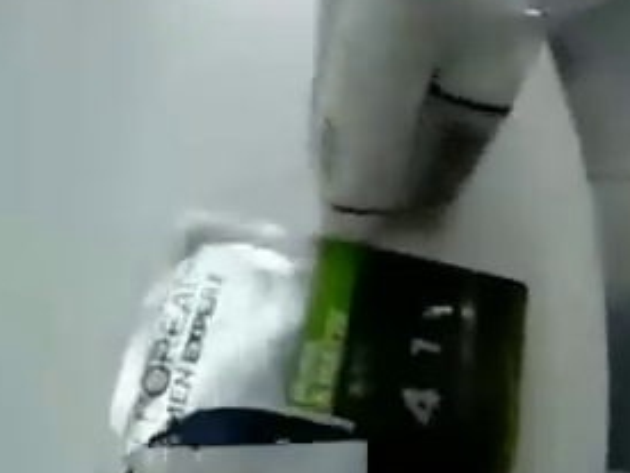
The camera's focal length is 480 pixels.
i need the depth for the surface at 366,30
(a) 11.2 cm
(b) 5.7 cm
a
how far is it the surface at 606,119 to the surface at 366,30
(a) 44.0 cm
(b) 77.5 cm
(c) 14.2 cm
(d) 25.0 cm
d
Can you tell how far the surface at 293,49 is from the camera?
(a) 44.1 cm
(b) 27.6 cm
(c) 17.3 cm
b
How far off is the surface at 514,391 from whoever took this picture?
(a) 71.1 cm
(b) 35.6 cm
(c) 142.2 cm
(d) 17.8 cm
d
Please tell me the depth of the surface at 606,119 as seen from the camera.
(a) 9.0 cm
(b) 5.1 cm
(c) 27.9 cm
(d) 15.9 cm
c
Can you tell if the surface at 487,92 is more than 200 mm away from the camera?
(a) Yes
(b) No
b
